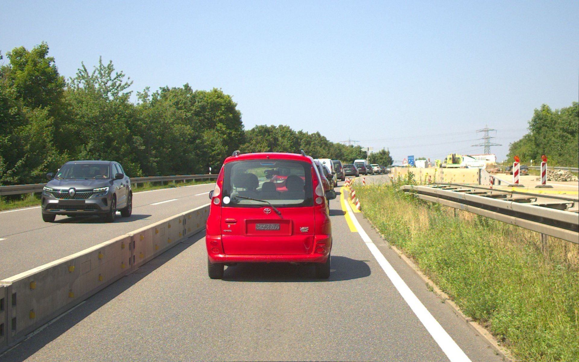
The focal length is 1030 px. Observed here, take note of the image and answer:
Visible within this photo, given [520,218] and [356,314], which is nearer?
[356,314]

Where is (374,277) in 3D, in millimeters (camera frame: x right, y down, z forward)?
(1190, 1354, 14137)

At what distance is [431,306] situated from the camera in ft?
36.5

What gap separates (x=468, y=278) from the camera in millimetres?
11499

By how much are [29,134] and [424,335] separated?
39552 mm

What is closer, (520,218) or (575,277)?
(575,277)

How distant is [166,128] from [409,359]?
72.7 metres

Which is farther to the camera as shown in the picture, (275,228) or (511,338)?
(275,228)

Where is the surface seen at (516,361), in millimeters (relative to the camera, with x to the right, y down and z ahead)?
(1702, 1362, 7688)

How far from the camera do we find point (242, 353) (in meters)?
8.37

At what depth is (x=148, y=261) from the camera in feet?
49.3

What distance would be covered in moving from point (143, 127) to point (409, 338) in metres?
68.7

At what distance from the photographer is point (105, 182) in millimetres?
27474

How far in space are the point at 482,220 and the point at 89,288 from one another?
8891 mm

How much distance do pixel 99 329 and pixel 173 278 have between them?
4.41 meters

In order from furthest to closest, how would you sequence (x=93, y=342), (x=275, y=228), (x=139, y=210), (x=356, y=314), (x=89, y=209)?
(x=139, y=210) > (x=89, y=209) > (x=275, y=228) > (x=356, y=314) > (x=93, y=342)

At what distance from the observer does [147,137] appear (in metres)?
73.9

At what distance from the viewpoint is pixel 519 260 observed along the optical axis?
445 inches

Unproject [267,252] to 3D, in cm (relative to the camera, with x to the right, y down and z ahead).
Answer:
(-24, 93, 1282)

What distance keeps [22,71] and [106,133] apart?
894cm

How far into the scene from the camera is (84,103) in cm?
6533

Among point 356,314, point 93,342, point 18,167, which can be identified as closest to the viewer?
point 93,342

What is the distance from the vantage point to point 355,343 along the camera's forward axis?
876 cm
